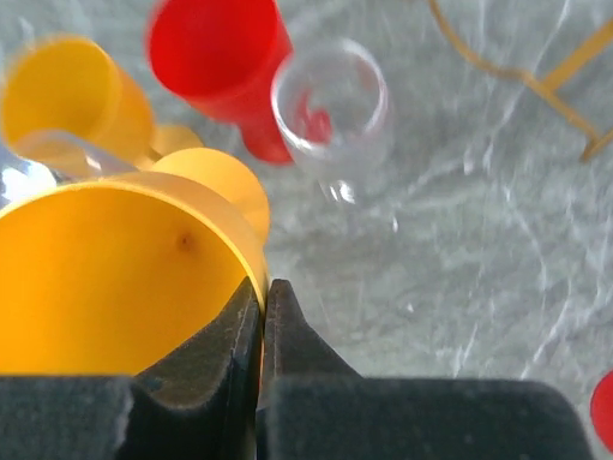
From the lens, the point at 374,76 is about 26.5 centimeters away.
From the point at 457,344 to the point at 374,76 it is 23.8 centimeters.
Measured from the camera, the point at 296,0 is 47.2 centimeters away.
